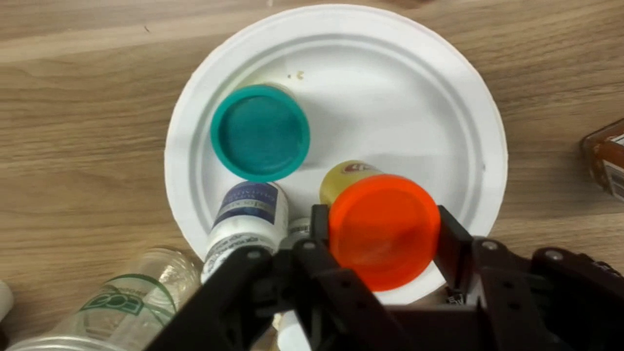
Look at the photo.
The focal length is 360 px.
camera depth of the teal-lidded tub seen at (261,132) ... 0.19 metres
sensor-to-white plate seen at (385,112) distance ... 0.23 metres
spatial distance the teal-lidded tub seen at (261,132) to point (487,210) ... 0.16 metres
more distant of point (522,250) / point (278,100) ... Point (522,250)
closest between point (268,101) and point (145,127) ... Point (268,101)
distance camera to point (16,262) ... 0.28 metres
